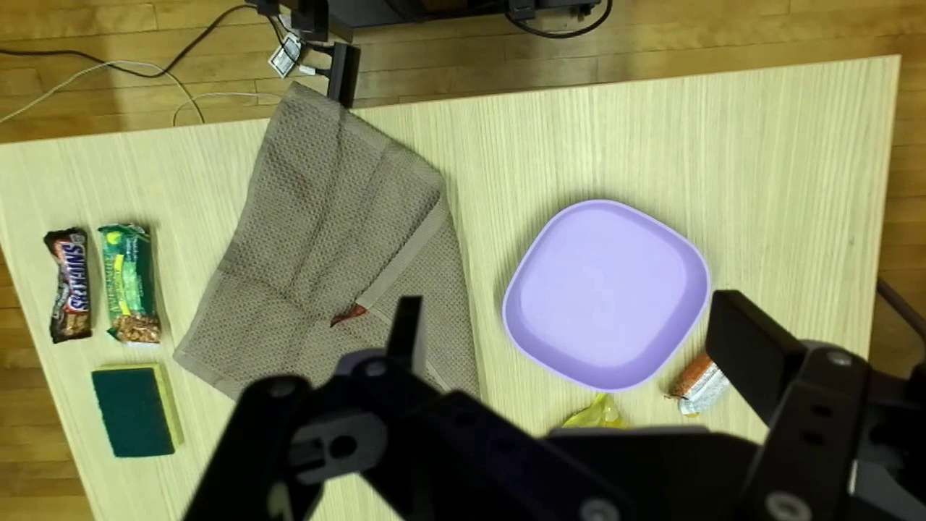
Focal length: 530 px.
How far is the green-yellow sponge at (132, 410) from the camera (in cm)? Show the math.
Real size ≈ 8.1 cm
Edges: (103, 419), (172, 400)
Size in the image = √((172 - 103)² + (419 - 400)²) = 72 px
Distance from the camera = focal length · real size / size in the image = 530 · 8.1 / 72 = 59.6 cm
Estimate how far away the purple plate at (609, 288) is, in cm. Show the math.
Real size ≈ 18.6 cm
Edges: (558, 373), (653, 218)
Size in the image = √((653 - 558)² + (373 - 218)²) = 182 px
Distance from the camera = focal length · real size / size in the image = 530 · 18.6 / 182 = 54.2 cm
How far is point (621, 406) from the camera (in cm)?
58.8
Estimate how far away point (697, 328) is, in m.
0.56
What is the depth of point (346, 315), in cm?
56.0
